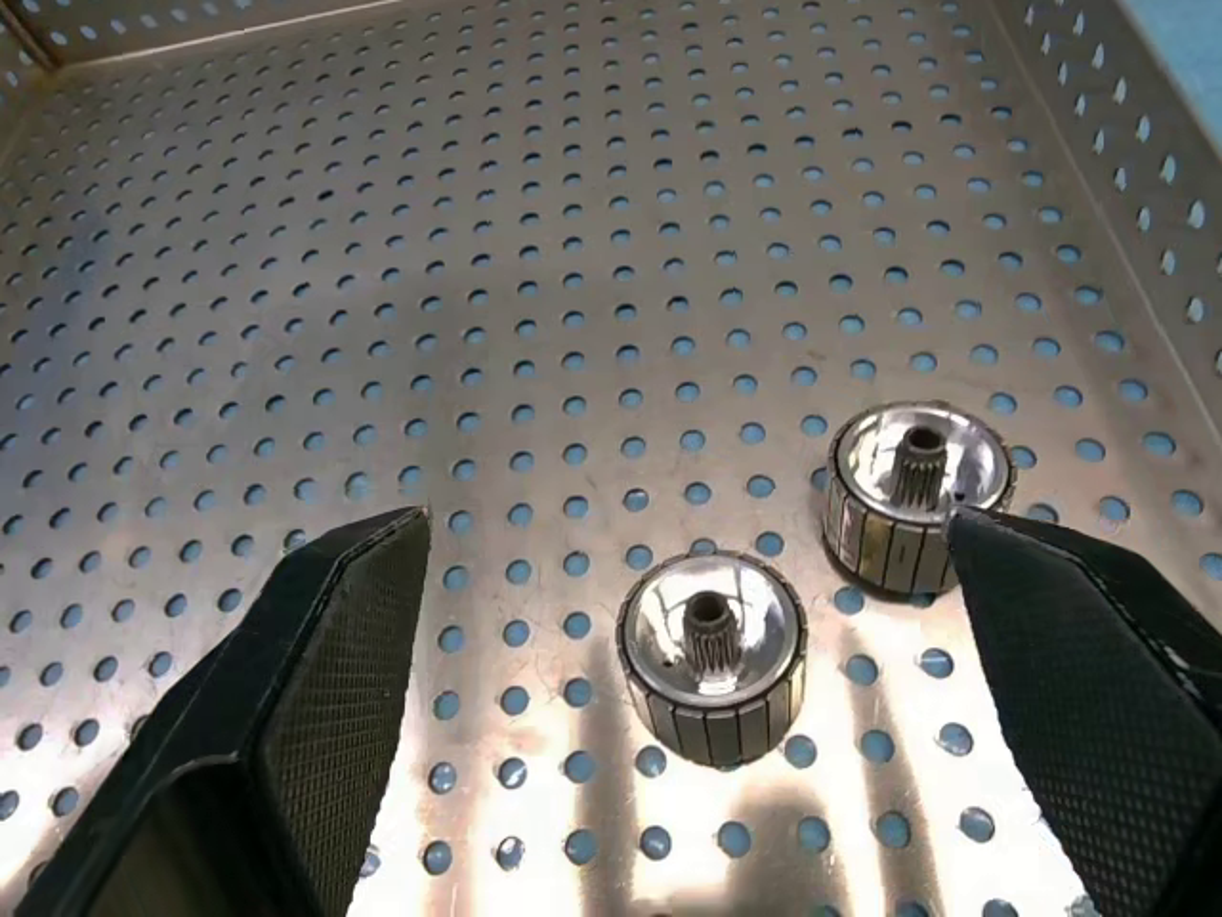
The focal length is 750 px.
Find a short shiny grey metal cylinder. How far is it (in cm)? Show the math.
Position in the image: (722, 715)
Endpoints: (712, 554), (712, 765)
Size in the image = 765 - 554 = 211 px
Real size ≈ 4.3 cm
Distance = focal length · real size / size in the image = 750 · 4.3 / 211 = 15.3 cm
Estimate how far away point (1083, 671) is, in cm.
7.4
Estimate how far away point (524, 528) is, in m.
0.196
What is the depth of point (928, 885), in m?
0.142
